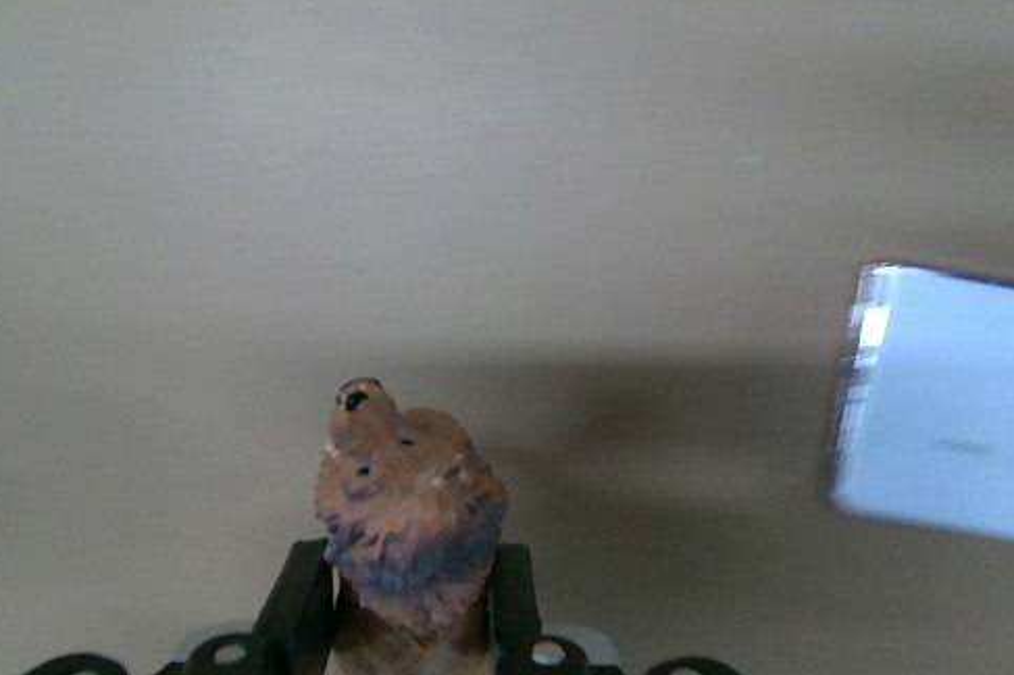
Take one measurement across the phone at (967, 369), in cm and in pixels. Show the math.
Physical size: about 8.7 cm
Opposite edges: (940, 527), (984, 277)
Apparent size = sqrt((984 - 940)^2 + (527 - 277)^2) = 254 px
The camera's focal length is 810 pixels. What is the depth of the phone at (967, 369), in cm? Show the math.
Depth = focal length * physical size / apparent size = 810 * 8.7 / 254 = 27.7 cm
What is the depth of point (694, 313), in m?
0.282
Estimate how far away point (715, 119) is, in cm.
27.7
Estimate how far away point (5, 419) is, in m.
0.299
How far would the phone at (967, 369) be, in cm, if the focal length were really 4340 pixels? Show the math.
Depth = focal length * physical size / apparent size = 4340 * 8.7 / 254 = 148.7 cm
